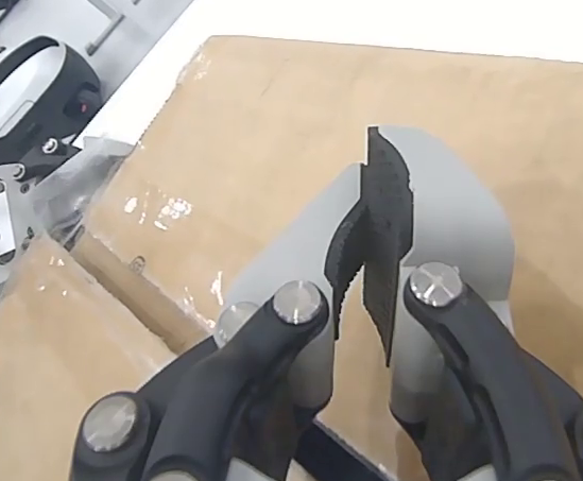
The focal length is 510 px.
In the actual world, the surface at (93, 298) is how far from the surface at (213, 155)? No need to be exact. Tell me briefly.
Around 73 millimeters.

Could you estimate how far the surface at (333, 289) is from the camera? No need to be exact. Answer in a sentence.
It's 95 millimeters away.

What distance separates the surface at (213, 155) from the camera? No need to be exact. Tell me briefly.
Roughly 219 millimeters.

